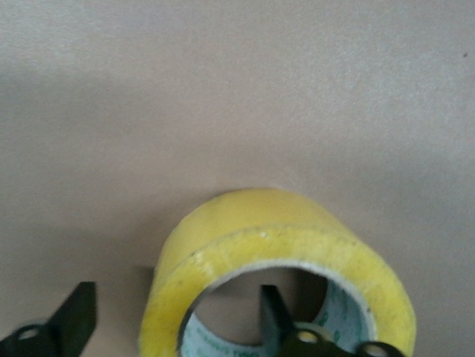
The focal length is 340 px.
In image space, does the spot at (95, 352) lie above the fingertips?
No.
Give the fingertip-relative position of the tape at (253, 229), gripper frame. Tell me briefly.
Go 1.2 inches right, 1.9 inches up and 1.7 inches back.
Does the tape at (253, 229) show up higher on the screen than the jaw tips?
Yes.
